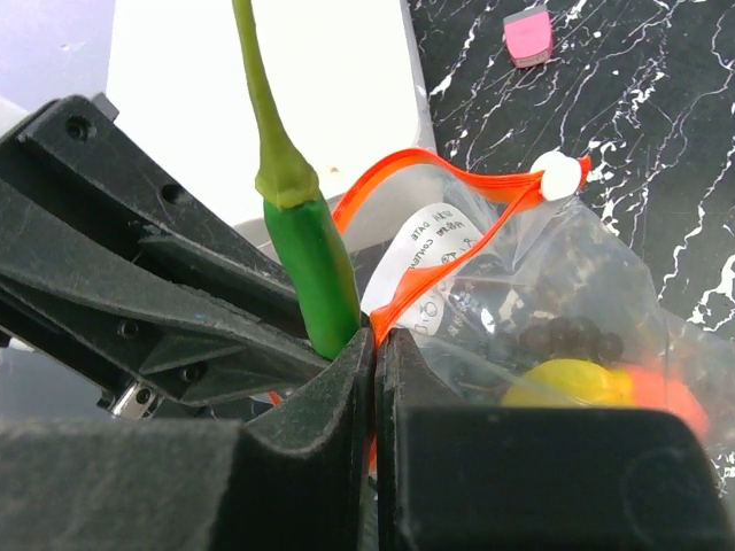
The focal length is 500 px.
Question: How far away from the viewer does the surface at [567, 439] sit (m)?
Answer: Around 0.03 m

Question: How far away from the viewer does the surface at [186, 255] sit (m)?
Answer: Around 0.17 m

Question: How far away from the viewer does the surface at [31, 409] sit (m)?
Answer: Around 0.67 m

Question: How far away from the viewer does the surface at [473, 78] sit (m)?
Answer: Around 0.50 m

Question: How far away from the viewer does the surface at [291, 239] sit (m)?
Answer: Around 0.11 m

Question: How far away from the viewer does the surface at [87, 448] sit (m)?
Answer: Around 0.04 m

